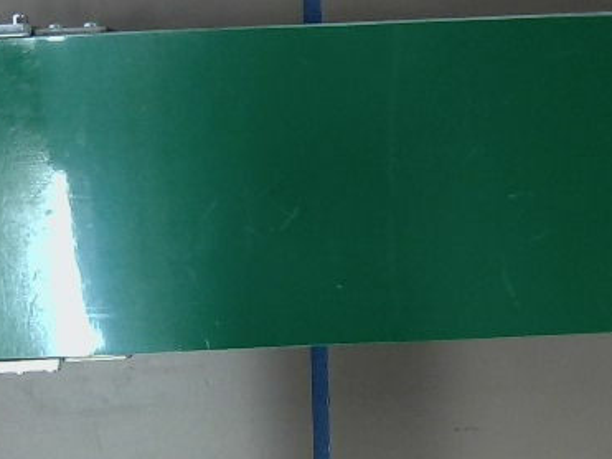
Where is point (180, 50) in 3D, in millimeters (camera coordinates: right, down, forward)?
(-56, -80, 339)

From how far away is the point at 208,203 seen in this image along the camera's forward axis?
35.2 centimetres

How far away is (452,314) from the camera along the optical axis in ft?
1.218

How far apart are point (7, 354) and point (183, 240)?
101 mm

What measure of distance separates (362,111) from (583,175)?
109 mm

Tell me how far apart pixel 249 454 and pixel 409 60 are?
247 millimetres

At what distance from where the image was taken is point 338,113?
35.1 cm

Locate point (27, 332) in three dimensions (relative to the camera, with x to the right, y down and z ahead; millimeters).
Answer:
(-132, 49, 352)

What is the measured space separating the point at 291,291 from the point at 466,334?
3.44 inches

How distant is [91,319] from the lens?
0.354 m

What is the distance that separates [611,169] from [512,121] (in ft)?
0.175

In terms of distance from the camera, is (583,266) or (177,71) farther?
(583,266)

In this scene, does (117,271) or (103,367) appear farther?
(103,367)

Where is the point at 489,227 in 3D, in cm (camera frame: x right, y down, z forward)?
(8.6, -0.1, 36.7)

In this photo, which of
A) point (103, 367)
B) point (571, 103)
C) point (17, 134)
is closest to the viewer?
point (17, 134)

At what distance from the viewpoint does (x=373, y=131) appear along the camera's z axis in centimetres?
35.4

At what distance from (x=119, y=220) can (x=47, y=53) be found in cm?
8.1

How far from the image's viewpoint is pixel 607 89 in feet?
1.190

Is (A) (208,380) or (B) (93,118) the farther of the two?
(A) (208,380)

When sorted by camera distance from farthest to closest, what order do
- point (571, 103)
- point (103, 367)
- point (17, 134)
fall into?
1. point (103, 367)
2. point (571, 103)
3. point (17, 134)

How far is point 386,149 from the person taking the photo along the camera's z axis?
356 mm

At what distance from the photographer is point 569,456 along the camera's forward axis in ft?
1.547

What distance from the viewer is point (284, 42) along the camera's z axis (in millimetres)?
343
